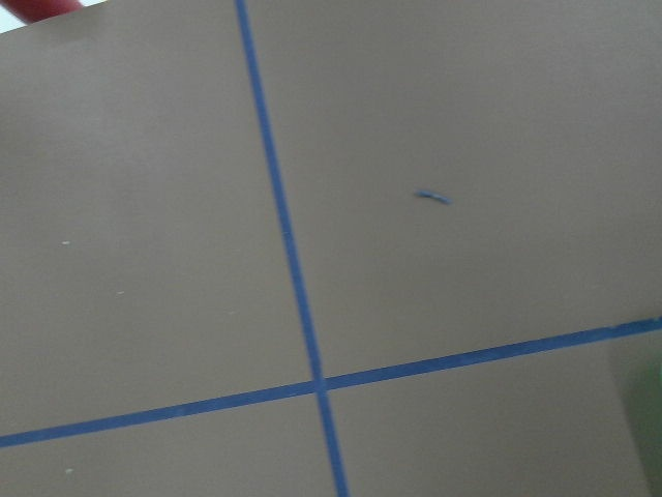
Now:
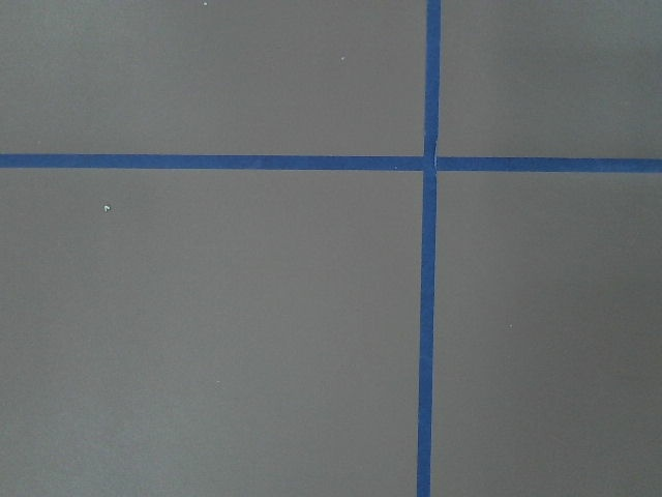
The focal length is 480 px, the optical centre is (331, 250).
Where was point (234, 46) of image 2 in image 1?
[149, 320]
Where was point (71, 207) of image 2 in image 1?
[41, 474]
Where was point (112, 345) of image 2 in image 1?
out of view
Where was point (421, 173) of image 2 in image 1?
[314, 395]
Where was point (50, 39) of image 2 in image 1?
[15, 341]
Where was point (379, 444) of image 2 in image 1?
out of view
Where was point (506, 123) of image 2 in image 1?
[374, 339]
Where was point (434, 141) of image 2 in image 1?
[319, 366]
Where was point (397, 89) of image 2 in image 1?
[280, 329]
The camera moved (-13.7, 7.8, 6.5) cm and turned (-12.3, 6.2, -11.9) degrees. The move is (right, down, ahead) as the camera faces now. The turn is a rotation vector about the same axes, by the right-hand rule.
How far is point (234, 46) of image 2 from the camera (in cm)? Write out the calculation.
In image 1: (149, 320)
Lens distortion: small
Without the rotation = (149, 320) rotated by (12.3, -6.2, 11.9) degrees = (87, 171)
Shift in x = 87 - 234 = -147 px
Pixels from centre = 87 - 331 = -244 px
Depth = (focal length * move right - pixels from centre * move ahead) / shift = (480 * (-13.7) - (-244) * 6.5) / (-147) = (-6576 - (-1586)) / (-147) = -4990 / (-147) = 33.9 cm
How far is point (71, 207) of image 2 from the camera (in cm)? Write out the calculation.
In image 1: (41, 474)
Lens distortion: small
Without the rotation = (41, 474) rotated by (12.3, -6.2, 11.9) degrees = (-45, 302)
Shift in x = -45 - 71 = -116 px
Pixels from centre = -45 - 331 = -376 px
Depth = (focal length * move right - pixels from centre * move ahead) / shift = (480 * (-13.7) - (-376) * 6.5) / (-116) = (-6576 - (-2444)) / (-116) = -4132 / (-116) = 35.6 cm
